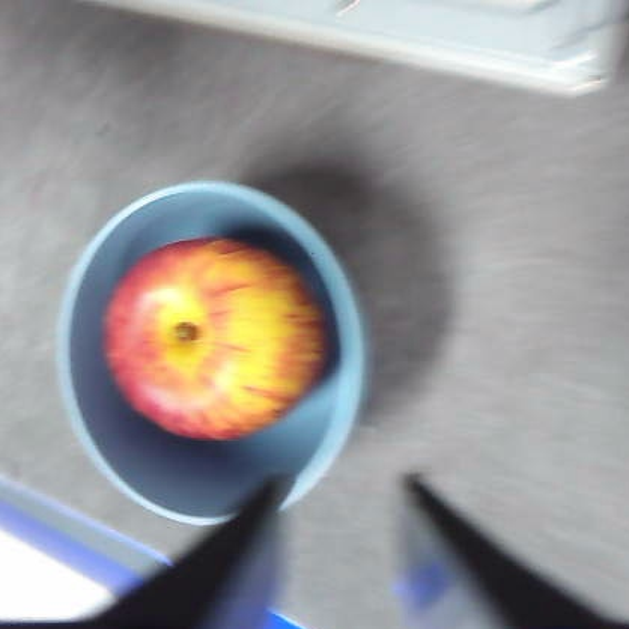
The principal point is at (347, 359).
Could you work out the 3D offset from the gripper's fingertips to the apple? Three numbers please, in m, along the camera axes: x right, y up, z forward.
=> (-0.045, 0.037, 0.093)
